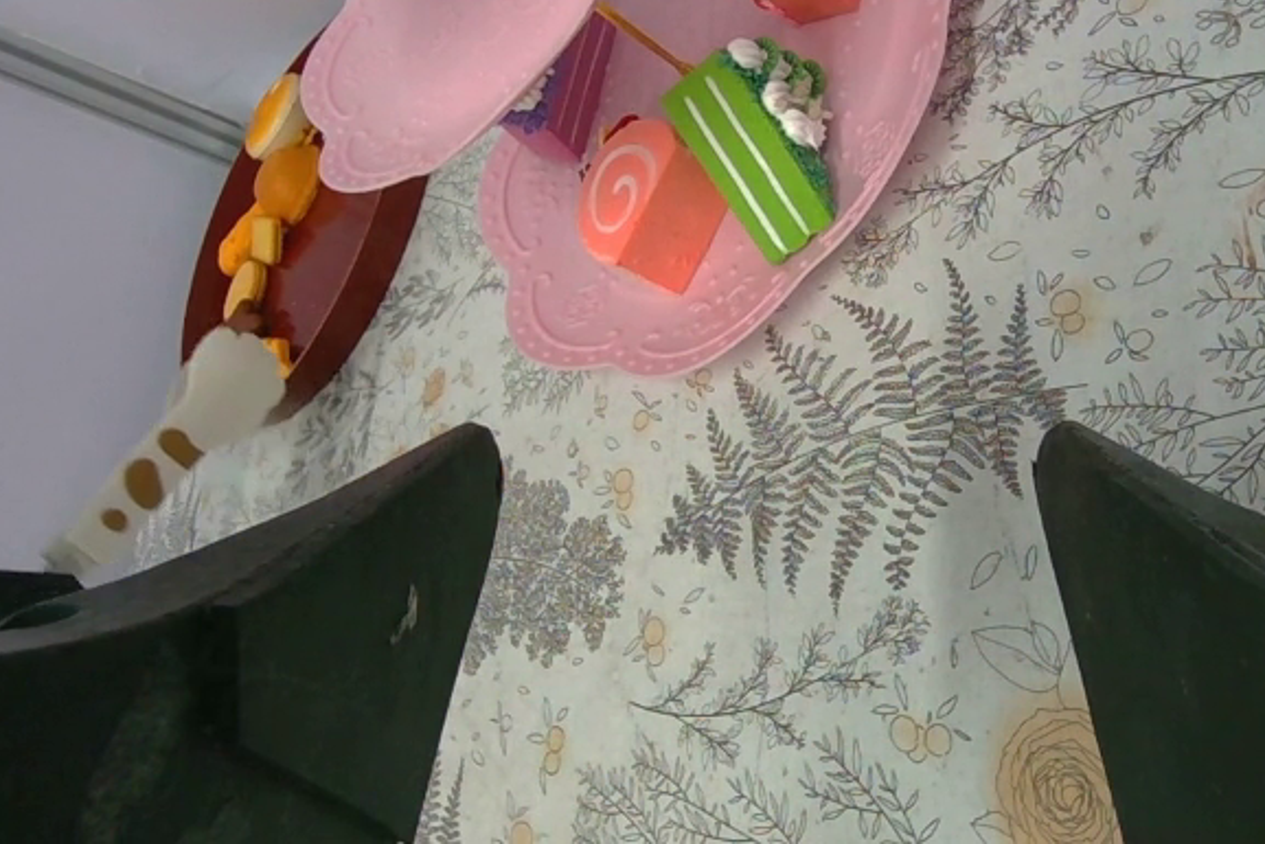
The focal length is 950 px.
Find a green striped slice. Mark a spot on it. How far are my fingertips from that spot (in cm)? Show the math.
Where the fingertips would meet: at (766, 445), depth ≈ 14.9 cm
Green striped slice: at (720, 119), depth ≈ 32.0 cm
Forward = object depth - fingertip depth = 32.0 - 14.9 = 17.1 cm
Right of the fingertips ≈ -1.7 cm
Down from the fingertips ≈ -8.9 cm
Distance = √(forward² + right² + down²) = √(17.1² + (-1.7)² + (-8.9)²) = 19.4 cm
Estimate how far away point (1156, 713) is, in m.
0.104
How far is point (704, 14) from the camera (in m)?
0.408
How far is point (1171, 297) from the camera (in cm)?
24.3
